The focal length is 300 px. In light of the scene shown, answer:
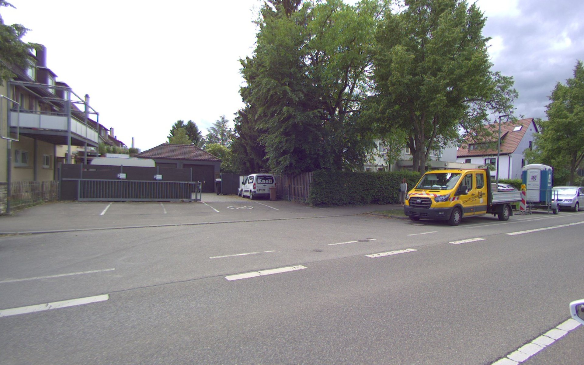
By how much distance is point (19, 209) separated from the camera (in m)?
11.2

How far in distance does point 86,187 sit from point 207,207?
269 inches

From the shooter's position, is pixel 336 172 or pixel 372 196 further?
pixel 372 196

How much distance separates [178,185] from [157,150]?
49.0ft

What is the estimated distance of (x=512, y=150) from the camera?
163 feet

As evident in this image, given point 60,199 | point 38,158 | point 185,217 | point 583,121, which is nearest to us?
point 185,217

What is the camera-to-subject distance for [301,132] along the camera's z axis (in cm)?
1818

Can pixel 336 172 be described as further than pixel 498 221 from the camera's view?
Yes

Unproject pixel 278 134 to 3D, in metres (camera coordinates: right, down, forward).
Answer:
(-0.90, -2.74, 17.14)

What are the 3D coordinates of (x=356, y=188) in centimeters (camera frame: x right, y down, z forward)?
(387, 21, 1848)

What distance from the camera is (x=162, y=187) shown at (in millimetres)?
17212

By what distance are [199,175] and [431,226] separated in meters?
25.4

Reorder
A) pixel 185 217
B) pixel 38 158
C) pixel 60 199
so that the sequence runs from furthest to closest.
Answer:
pixel 38 158, pixel 60 199, pixel 185 217

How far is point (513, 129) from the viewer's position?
51.5 meters

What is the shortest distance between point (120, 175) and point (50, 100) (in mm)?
9840

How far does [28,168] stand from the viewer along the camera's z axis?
18166 mm

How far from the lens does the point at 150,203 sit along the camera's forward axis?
1526cm

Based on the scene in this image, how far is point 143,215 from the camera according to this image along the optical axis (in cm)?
1151

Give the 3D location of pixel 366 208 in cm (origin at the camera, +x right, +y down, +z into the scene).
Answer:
(376, 121, 1564)

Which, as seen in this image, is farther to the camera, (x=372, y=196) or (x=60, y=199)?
(x=372, y=196)

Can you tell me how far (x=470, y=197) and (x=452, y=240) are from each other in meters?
4.94

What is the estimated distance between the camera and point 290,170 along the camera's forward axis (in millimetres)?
18484

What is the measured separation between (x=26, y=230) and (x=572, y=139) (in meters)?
36.2
